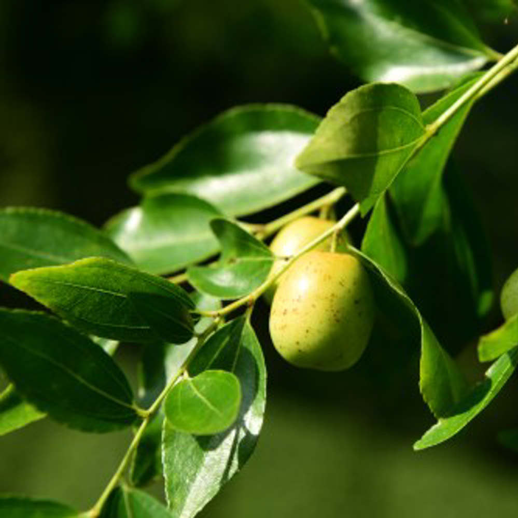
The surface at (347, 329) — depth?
That's 391 millimeters.
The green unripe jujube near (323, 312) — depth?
That's 385 millimeters.
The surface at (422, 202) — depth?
That's 454 millimeters.
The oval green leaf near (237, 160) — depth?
That's 498 millimeters.
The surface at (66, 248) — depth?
That's 458 millimeters.
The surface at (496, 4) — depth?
That's 479 millimeters.
